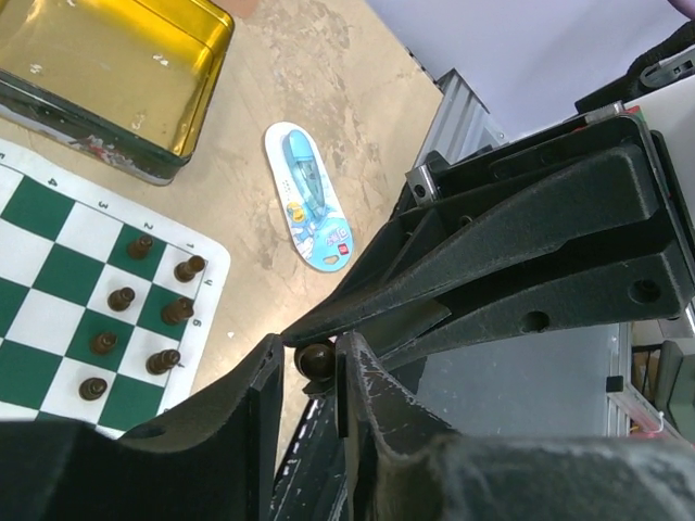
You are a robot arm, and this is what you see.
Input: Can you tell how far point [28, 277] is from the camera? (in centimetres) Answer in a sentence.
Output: Seen from the camera, point [28, 277] lies at a depth of 32 centimetres.
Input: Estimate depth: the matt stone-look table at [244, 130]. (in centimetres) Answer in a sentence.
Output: The matt stone-look table at [244, 130] sits 47 centimetres from the camera.
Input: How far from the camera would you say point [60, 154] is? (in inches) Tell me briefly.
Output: The distance between the lens and point [60, 154] is 14 inches.
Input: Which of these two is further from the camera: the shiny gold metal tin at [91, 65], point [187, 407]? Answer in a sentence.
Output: Between point [187, 407] and the shiny gold metal tin at [91, 65], the one that lies farther from the camera is the shiny gold metal tin at [91, 65].
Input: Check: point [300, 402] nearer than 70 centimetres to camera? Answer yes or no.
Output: Yes
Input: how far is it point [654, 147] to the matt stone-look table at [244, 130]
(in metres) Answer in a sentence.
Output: Point [654, 147] and the matt stone-look table at [244, 130] sit about 0.40 metres from each other.
